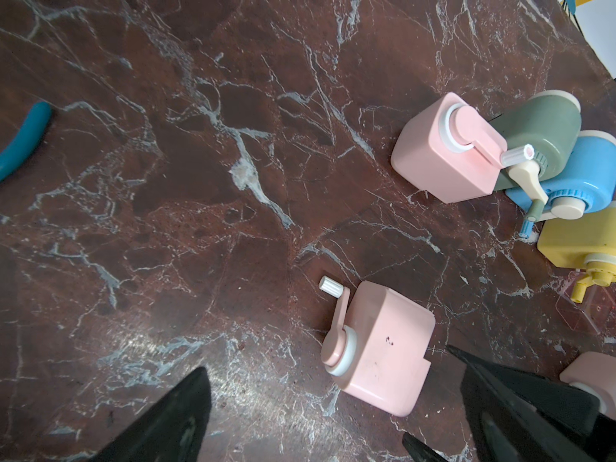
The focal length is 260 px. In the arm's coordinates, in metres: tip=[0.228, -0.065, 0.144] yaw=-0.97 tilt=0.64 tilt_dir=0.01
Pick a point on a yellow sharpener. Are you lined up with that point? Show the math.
Yellow sharpener: at (596, 236)
Going straight down, the gripper lands at: (276, 301)
Offset right in the picture: about 0.325 m
Offset up in the picture: about 0.052 m
Picture right, in the arm's axes = (cos(yaw), sin(yaw)) = (cos(-0.97), sin(-0.97)) = (0.565, -0.825)
Picture up, in the arm's axes = (-sin(yaw), cos(yaw)) = (0.825, 0.565)
Move = offset right * picture right + offset up * picture up = 0.325 * (0.565, -0.825) + 0.052 * (0.825, 0.565) = (0.227, -0.239) m
Target = tip + move = (0.228, -0.065) + (0.227, -0.239) = (0.455, -0.304) m
Distance to move = sqrt(0.227^2 + (-0.239)^2) = 0.330 m
Lined up (within 0.02 m)? 0.330 >= 0.02, so no
